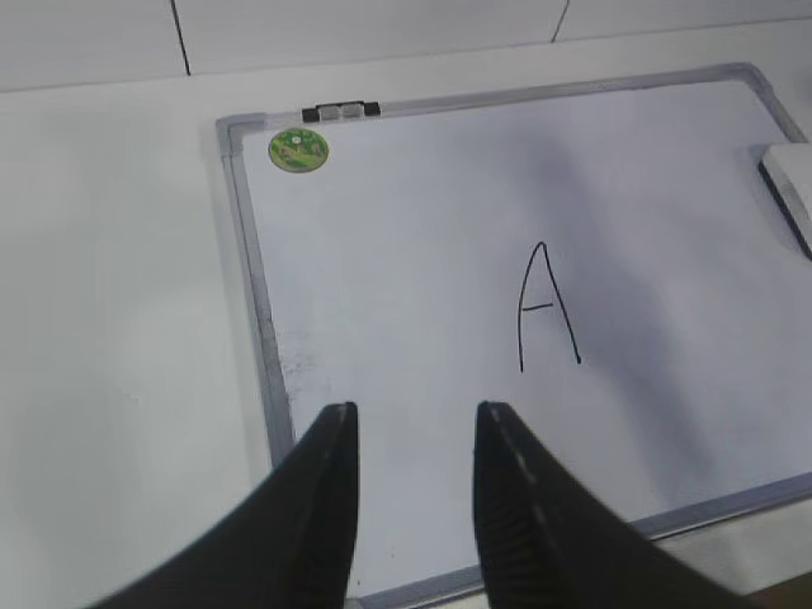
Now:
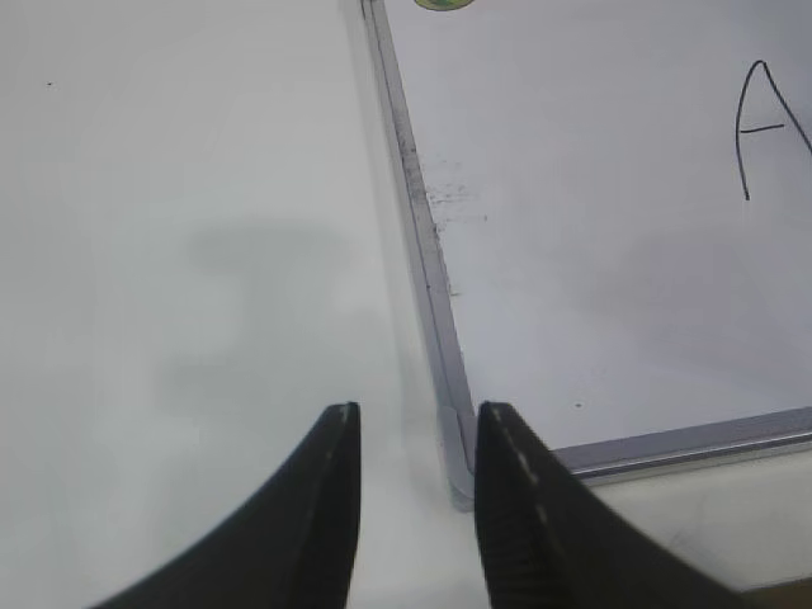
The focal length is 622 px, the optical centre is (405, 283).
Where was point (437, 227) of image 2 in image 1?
[288, 397]
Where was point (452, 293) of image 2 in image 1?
hidden
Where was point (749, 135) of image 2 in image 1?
[528, 312]
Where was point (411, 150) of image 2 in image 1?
[267, 319]
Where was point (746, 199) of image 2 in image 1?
[521, 371]
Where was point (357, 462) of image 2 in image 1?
on the gripper
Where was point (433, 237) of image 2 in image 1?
[285, 407]
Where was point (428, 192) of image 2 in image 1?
[281, 362]
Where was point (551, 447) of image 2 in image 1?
[372, 595]
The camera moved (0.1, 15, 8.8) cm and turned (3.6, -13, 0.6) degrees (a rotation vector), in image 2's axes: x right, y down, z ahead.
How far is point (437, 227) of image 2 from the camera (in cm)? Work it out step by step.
Same point in image 1: (288, 397)
Lens distortion: small
Without the rotation = (288, 397) rotated by (-3.6, 13, -0.6) degrees = (431, 436)
Disparity in y = 436 - 227 = 209 px
Pixels from centre = 436 - 283 = 153 px
Depth = (focal length · move down - pixels from centre · move ahead) / disparity = (622 · 15 - 153 · 8.8) / 209 = (9330 - 1346.4) / 209 = 7983.6 / 209 = 38.2 cm
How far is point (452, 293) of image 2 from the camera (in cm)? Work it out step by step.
Same point in image 1: hidden, so can't triangulate
Depth by eye ≈ 35.7 cm
